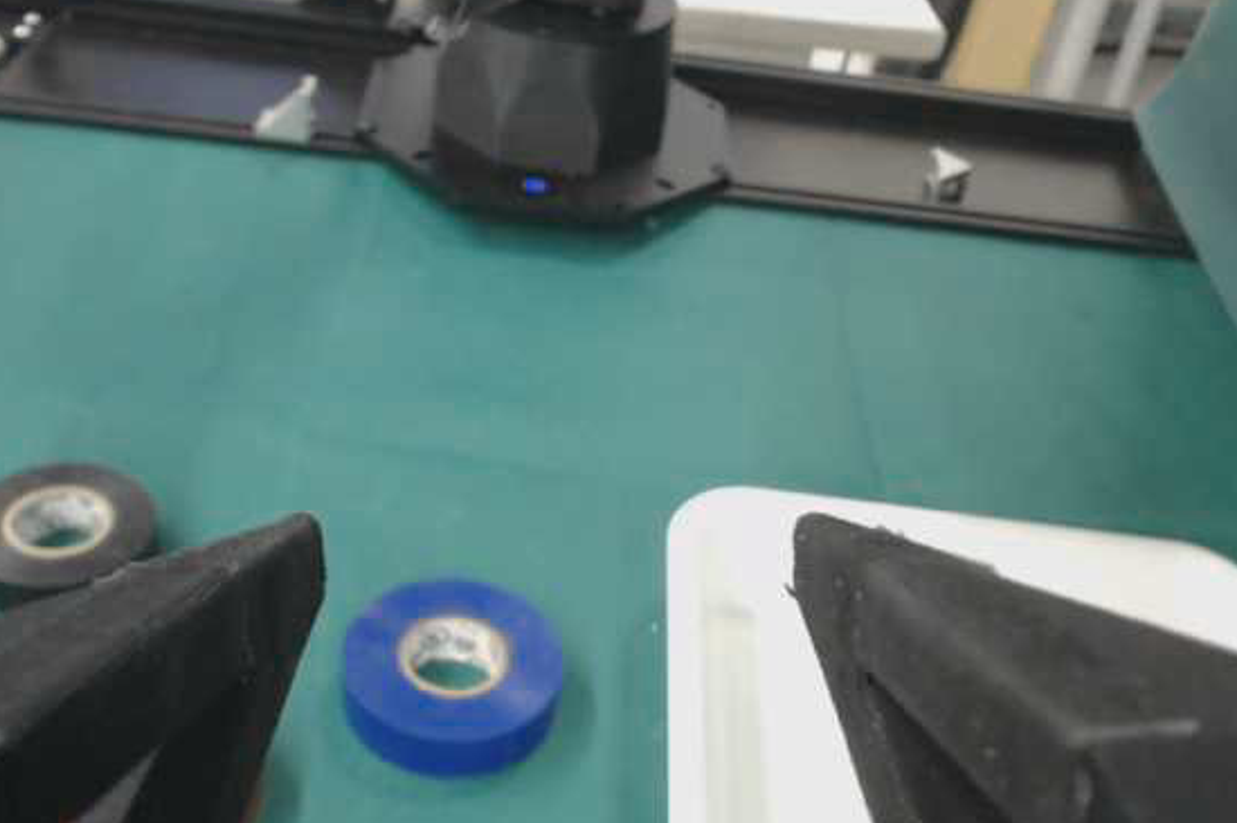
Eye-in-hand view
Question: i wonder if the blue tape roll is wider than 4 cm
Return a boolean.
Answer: True

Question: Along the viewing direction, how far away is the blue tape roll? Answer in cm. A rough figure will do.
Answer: Around 45 cm.

